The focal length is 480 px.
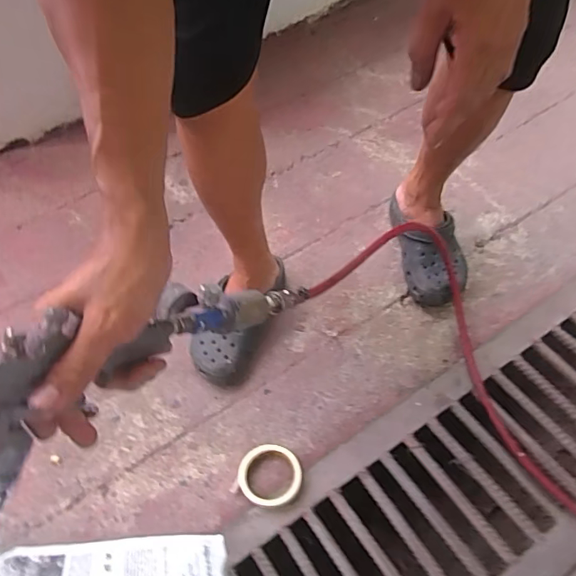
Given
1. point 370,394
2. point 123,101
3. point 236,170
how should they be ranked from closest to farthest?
point 123,101 < point 236,170 < point 370,394

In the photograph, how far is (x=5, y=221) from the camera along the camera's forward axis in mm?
1034

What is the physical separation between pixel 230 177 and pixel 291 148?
20.47 inches

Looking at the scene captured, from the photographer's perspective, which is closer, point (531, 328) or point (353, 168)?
point (531, 328)

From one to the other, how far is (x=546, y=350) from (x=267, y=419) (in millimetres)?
505

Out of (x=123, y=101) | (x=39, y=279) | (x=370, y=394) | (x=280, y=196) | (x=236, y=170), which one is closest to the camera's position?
(x=123, y=101)

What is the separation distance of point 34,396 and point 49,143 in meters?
1.043

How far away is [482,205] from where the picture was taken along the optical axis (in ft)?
3.425

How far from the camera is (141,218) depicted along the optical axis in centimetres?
32.2

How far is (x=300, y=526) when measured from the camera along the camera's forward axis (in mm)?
683

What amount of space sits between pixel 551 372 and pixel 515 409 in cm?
10.0

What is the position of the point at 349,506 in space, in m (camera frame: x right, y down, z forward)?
(0.094, 0.339, 0.701)

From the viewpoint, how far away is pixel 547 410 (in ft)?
2.599

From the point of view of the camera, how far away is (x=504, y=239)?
3.245 ft

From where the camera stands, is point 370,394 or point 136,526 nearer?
point 136,526

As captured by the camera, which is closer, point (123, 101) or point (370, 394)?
point (123, 101)

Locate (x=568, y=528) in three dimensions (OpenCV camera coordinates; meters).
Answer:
(0.409, 0.354, 0.673)

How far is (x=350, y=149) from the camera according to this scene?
115.6 centimetres

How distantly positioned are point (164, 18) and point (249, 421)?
23.25 inches

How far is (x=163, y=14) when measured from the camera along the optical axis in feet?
1.131

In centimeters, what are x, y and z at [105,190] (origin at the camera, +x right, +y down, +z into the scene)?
(-12.4, -6.4, 32.6)

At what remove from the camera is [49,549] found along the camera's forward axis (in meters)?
0.556

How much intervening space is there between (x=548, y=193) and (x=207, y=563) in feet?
3.255
